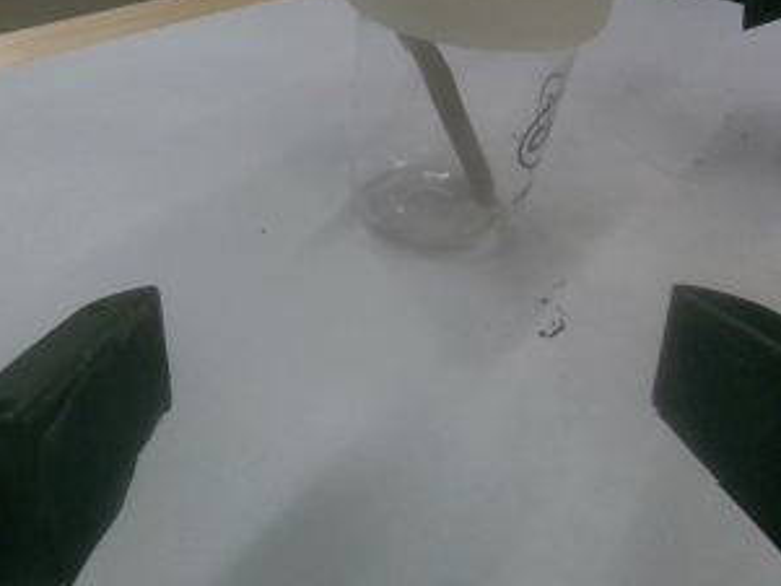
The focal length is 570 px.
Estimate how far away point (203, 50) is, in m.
0.335
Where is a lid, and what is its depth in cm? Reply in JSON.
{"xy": [476, 6], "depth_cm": 14.1}
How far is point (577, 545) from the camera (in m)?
0.146
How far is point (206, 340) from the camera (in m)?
0.184
